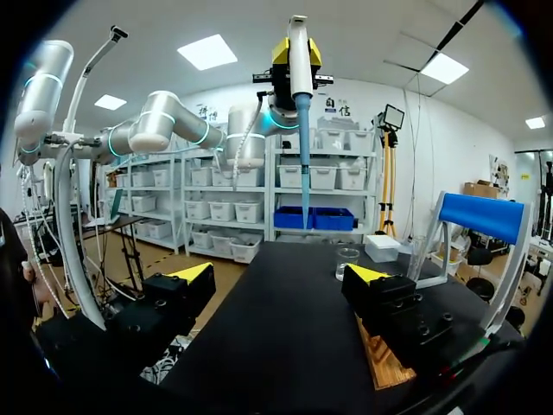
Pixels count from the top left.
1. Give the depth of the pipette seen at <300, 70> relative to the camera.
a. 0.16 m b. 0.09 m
a
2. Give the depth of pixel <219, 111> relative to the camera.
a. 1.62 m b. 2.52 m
b
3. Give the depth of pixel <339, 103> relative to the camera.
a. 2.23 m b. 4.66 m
a
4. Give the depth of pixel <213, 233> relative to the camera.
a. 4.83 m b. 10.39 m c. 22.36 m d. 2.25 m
d
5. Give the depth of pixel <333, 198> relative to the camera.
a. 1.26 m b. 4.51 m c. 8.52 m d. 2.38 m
d
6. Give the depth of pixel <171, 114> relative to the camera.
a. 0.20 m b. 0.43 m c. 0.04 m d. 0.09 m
b
